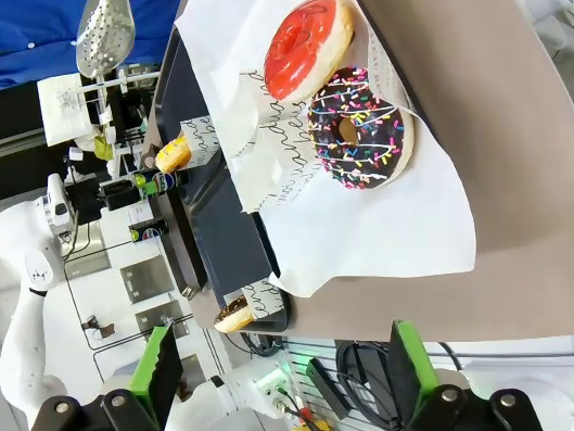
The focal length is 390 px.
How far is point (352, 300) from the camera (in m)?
0.422
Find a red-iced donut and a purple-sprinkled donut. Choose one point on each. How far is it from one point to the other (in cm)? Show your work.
Red-iced donut: pixel (308, 48), depth ~ 26.4 cm
Purple-sprinkled donut: pixel (362, 132), depth ~ 27.2 cm
Difference across the image ~ 7.3 cm
Depth difference = 27.2 - 26.4 = 0.8 cm
Total distance = sqrt(difference across the image**2 + depth difference**2) = sqrt(7.3**2 + 0.8**2) = 7.3 cm
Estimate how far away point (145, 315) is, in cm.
330.3
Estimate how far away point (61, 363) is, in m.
2.910
